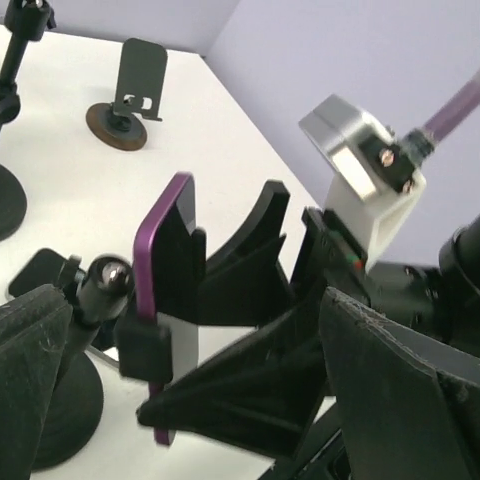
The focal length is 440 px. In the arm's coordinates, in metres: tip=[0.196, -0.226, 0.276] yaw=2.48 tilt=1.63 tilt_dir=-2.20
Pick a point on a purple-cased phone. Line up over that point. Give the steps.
Purple-cased phone: at (176, 197)
Spot straight below the gripper: (127, 359)
Offset right in the image ≈ -0.004 m
Offset up in the image ≈ 0.056 m
Image right, in the arm's axes = (cos(yaw), sin(yaw)) = (cos(2.48), sin(2.48)) = (-0.789, 0.614)
Image up, in the arm's axes = (-sin(yaw), cos(yaw)) = (-0.614, -0.789)
Move = offset right * image right + offset up * image up = -0.004 * (-0.789, 0.614) + 0.056 * (-0.614, -0.789) = (-0.031, -0.047) m
Goal = tip + move = (0.196, -0.226) + (-0.031, -0.047) = (0.165, -0.273) m
Length of the move = sqrt((-0.031)^2 + (-0.047)^2) = 0.056 m
Lined up before the move (within 0.02 m)? 0.056 >= 0.02, so no
